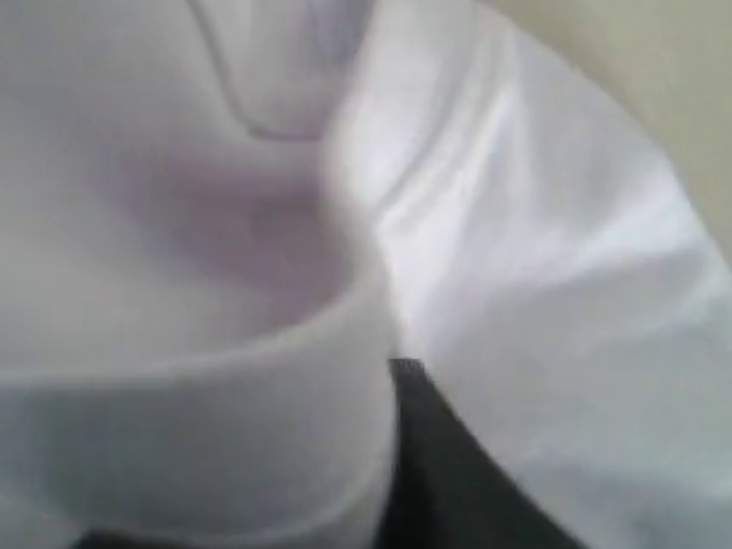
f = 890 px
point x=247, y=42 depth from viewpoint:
12.9 centimetres
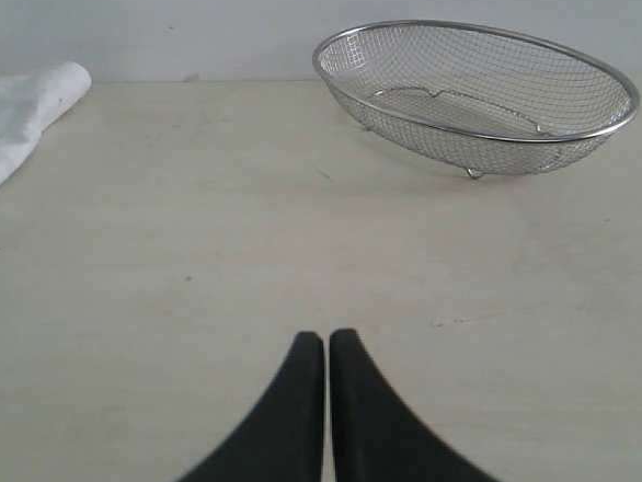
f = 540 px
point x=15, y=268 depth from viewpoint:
40.8 centimetres
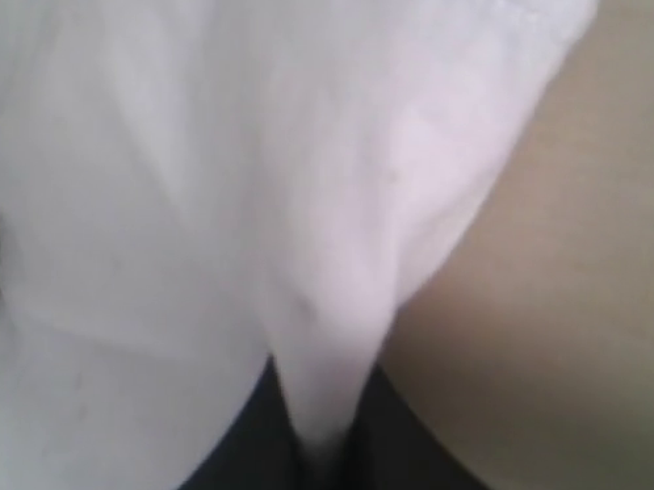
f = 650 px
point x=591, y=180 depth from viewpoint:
10.4 centimetres
